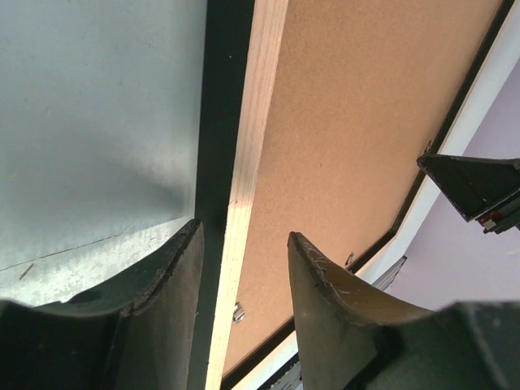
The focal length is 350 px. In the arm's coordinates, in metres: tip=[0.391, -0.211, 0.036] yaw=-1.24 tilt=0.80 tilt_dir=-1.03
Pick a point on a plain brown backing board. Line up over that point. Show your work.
Plain brown backing board: pixel (376, 54)
Where the gripper would land: (232, 229)
Error right in the picture ≈ 0.131 m
Error up in the picture ≈ 0.037 m
Picture right, in the arm's axes = (cos(yaw), sin(yaw)) = (cos(-1.24), sin(-1.24)) = (0.325, -0.946)
Picture up, in the arm's axes = (-sin(yaw), cos(yaw)) = (0.946, 0.325)
Move = error right · picture right + error up · picture up = 0.131 · (0.325, -0.946) + 0.037 · (0.946, 0.325) = (0.078, -0.112) m
Goal = tip + move = (0.391, -0.211) + (0.078, -0.112) = (0.469, -0.323) m
Distance to move = √(0.078² + (-0.112)²) = 0.136 m
Already lined up (within 0.02 m)? 0.136 ≥ 0.02, so no
